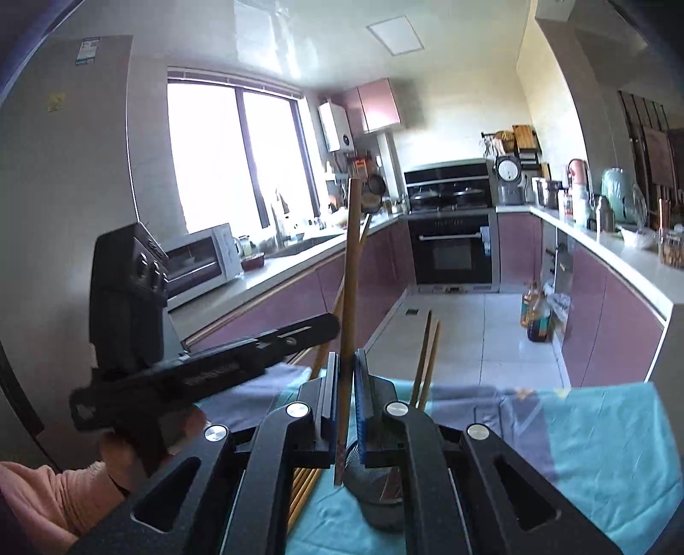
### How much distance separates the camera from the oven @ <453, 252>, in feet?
Estimated at 7.5 feet.

